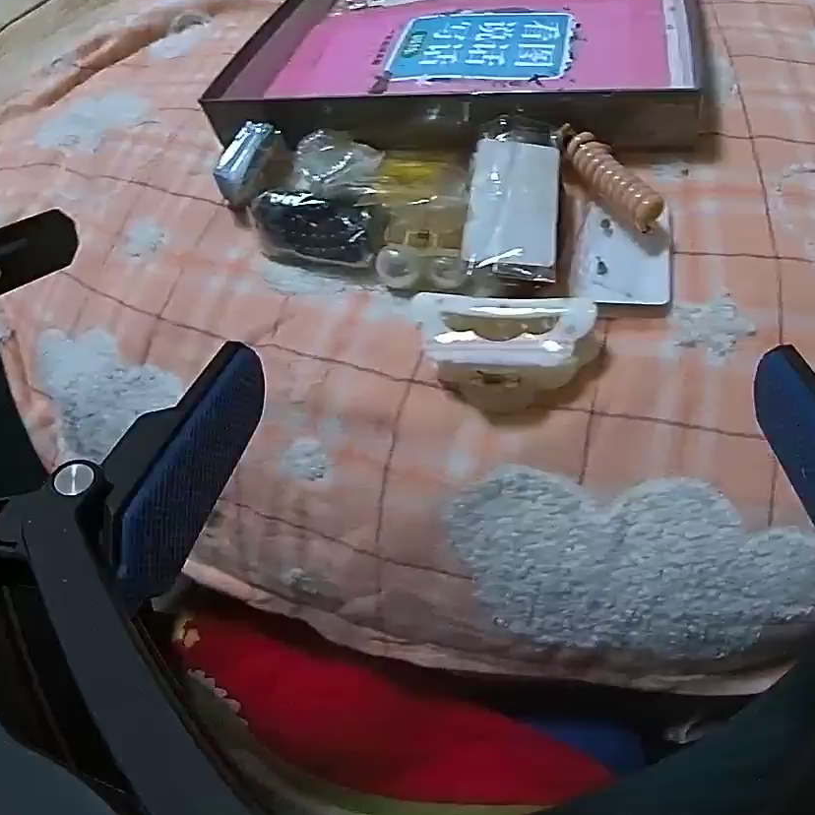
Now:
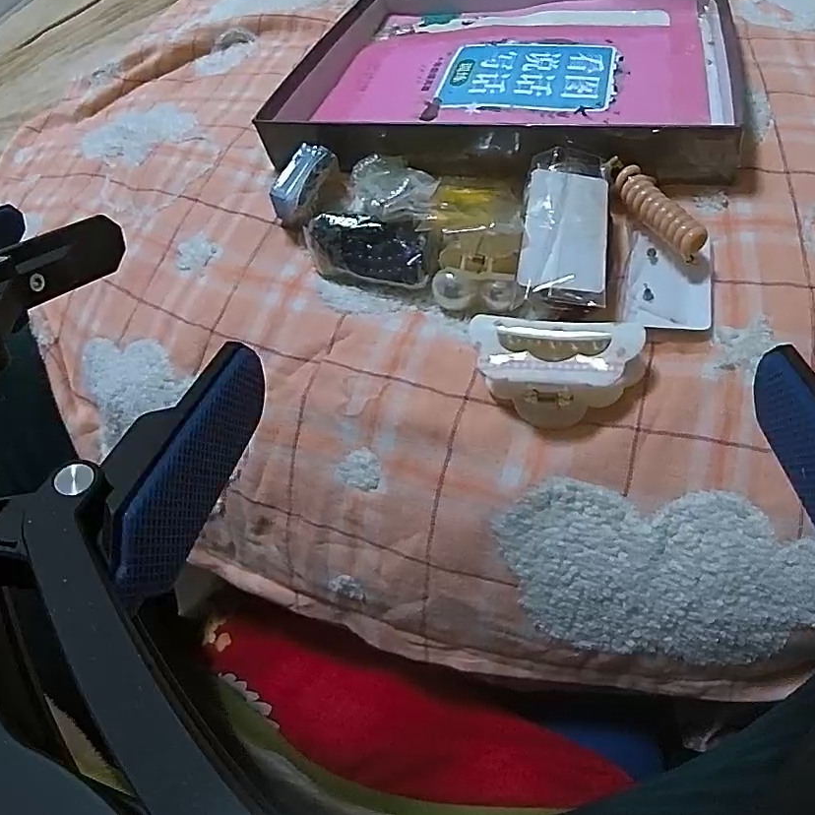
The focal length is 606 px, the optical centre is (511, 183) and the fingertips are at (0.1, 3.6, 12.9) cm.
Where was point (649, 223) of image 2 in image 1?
[603, 192]
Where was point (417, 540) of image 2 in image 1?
[366, 532]
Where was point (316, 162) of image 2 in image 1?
[261, 140]
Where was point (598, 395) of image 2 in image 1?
[548, 376]
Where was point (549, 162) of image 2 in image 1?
[497, 132]
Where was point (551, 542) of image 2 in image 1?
[504, 533]
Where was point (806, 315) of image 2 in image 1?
[772, 288]
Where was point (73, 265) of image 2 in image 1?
[28, 255]
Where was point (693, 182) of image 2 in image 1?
[651, 150]
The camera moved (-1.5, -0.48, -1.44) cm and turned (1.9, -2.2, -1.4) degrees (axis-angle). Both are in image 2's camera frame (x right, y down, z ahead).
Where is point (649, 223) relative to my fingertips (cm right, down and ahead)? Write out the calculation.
Match in image 1: (603, 192)
Lens distortion: too large to triangulate
Depth ≈ 29.1 cm
Right of the camera ≈ 6.8 cm
Down from the camera ≈ 2.0 cm
From the fingertips = (right, down, depth) - fingertips = (6.8, 2.0, 29.1) - (0.1, 3.6, 12.9) = (6.7, -1.6, 16.2) cm
Between the fingers? no
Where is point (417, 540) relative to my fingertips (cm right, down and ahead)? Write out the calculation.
Match in image 1: (366, 532)
Lens distortion: too large to triangulate
Depth ≈ 22.6 cm
Right of the camera ≈ -4.0 cm
Down from the camera ≈ 15.4 cm
From the fingertips = (right, down, depth) - fingertips = (-4.0, 15.4, 22.6) - (0.1, 3.6, 12.9) = (-4.1, 11.8, 9.7) cm
Between the fingers? no
